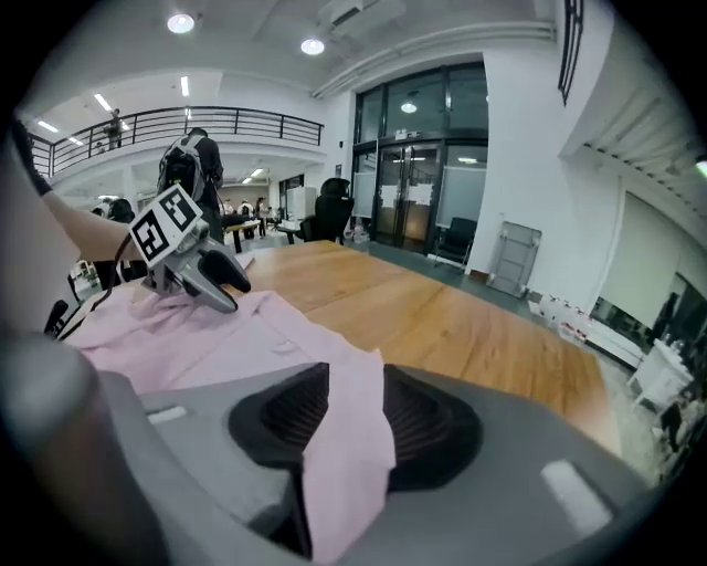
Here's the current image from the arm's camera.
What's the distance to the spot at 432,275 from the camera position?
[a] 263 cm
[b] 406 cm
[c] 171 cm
a

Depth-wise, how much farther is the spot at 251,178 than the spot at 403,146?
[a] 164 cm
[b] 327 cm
a

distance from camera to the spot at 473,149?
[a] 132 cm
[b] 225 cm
b

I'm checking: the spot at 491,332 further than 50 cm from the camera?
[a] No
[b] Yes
a

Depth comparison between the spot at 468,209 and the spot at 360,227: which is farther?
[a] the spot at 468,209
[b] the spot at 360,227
b

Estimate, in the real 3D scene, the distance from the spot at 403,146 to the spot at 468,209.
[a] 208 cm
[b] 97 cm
a

